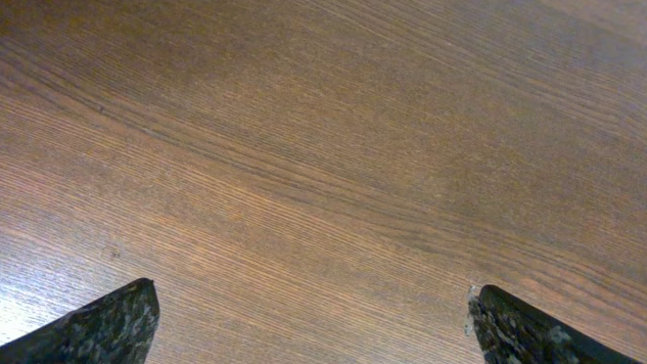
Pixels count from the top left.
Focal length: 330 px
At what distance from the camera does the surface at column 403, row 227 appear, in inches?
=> about 11.2 in
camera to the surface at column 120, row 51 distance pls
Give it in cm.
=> about 28.7 cm
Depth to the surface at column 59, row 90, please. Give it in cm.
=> about 27.6 cm
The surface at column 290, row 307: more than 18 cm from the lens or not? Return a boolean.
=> true
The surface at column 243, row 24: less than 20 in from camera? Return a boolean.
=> true
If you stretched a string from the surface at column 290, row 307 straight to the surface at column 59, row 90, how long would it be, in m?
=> about 0.264 m
